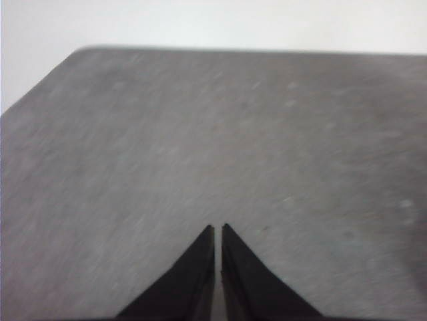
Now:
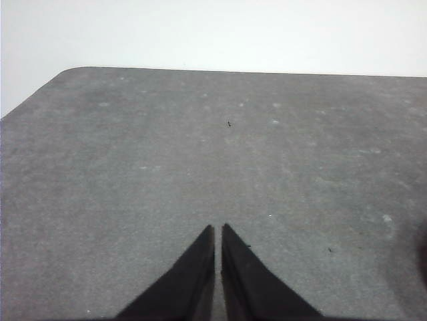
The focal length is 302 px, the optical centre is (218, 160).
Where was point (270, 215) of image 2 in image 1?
[287, 198]
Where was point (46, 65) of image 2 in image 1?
[58, 44]
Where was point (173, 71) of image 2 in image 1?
[185, 50]
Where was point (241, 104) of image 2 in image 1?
[256, 85]
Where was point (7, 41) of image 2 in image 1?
[19, 20]
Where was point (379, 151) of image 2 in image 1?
[399, 134]
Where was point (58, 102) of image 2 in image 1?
[72, 82]
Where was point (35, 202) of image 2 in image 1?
[56, 183]
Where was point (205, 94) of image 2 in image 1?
[219, 74]
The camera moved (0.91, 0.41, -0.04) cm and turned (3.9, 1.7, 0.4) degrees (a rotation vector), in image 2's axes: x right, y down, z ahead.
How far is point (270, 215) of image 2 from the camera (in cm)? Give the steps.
Match in image 1: (287, 198)
Lens distortion: small
With the camera's turn undone = (287, 198) rotated by (-3.9, -1.7, -0.4) degrees = (279, 218)
Shift in x = 279 − 270 = 9 px, too small to triangulate
Depth ≈ 30.5 cm
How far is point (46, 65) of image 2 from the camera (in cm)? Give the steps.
Match in image 1: (58, 44)
Lens distortion: small
With the camera's turn undone = (58, 44) rotated by (-3.9, -1.7, -0.4) degrees = (50, 66)
Shift in x = 50 − 46 = 4 px, too small to triangulate
Depth ≈ 67.6 cm
